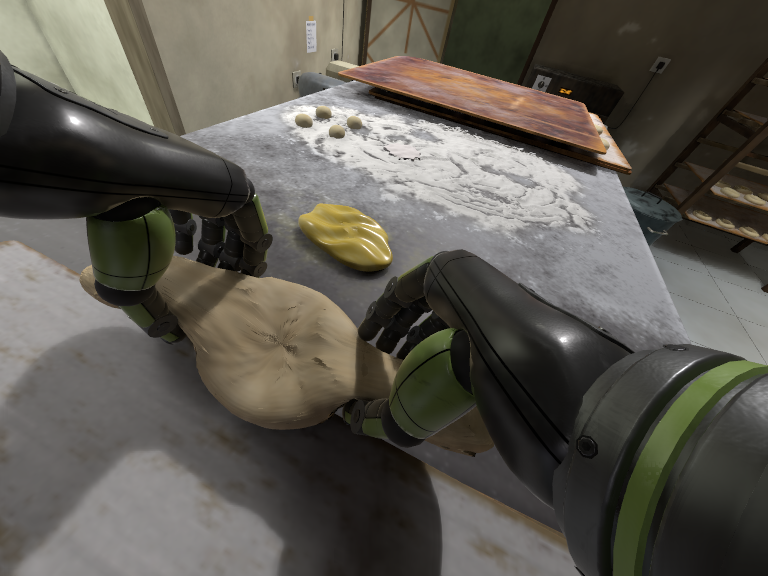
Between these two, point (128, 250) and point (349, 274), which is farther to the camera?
point (349, 274)

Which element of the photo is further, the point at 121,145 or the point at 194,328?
the point at 194,328

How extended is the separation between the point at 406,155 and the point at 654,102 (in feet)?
9.288

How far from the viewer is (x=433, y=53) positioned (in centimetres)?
240.5

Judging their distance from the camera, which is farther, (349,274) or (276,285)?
(349,274)

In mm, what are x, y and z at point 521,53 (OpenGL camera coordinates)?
(1499, 2557, -3078)

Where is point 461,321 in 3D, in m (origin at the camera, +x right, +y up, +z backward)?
(0.028, -0.012, -0.101)

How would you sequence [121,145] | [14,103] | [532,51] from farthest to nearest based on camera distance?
[532,51] > [121,145] > [14,103]

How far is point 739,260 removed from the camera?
2195 millimetres

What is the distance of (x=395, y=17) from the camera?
2181mm

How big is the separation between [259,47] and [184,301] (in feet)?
6.215

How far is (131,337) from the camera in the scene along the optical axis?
0.729 ft

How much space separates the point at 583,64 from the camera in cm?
218.8

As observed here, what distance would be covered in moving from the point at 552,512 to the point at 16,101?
1.113 ft

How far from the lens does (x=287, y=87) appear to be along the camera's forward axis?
69.75 inches

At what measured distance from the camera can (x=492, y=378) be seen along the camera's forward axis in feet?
0.255

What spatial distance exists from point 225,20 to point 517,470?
6.200 ft

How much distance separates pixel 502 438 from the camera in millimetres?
76

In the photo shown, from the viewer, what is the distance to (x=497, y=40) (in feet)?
10.127

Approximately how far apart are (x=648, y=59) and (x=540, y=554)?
10.441 ft

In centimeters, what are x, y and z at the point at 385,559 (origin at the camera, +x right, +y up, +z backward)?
(0.1, -15.4, -16.0)

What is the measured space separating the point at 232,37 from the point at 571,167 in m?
1.603

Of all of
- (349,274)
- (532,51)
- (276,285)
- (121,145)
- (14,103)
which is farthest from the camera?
(532,51)
